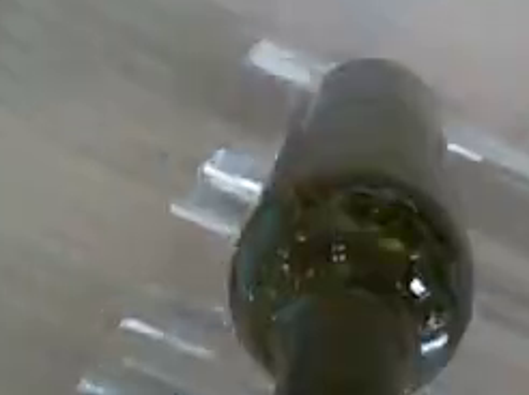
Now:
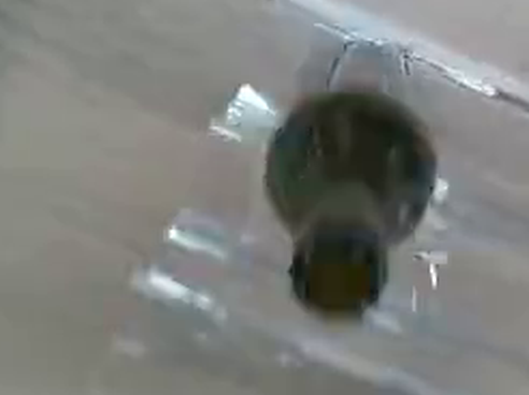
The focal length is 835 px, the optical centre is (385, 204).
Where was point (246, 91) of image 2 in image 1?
[220, 157]
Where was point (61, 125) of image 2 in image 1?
[19, 190]
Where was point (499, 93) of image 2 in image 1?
[490, 158]
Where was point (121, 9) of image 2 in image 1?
[83, 68]
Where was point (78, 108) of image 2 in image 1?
[38, 172]
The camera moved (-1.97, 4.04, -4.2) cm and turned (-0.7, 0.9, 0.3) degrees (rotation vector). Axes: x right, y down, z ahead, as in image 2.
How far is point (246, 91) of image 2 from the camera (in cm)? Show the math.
In image 1: (220, 157)
Lens distortion: small
With the camera's turn undone = (220, 157) rotated by (0.7, -0.9, -0.3) degrees = (206, 147)
Disparity in y = 147 - 91 = 56 px
Pixels from centre = 147 - 204 = -57 px
Depth = (focal length · move down - pixels from centre · move ahead) / disparity = (835 · 4.04 - (-57) · (-4.2)) / 56 = (3373.4 - 239.4) / 56 = 3134 / 56 = 56.0 cm
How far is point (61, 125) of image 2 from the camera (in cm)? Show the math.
In image 1: (19, 190)
Lens distortion: small
With the camera's turn undone = (19, 190) rotated by (0.7, -0.9, -0.3) degrees = (3, 182)
Disparity in x = 3 - 61 = -58 px
Pixels from centre = 3 - 385 = -382 px
Depth = (focal length · move right - pixels from centre · move ahead) / disparity = (835 · (-1.97) - (-382) · (-4.2)) / (-58) = (-1644.95 - 1604.4) / (-58) = -3249.35 / (-58) = 56.0 cm
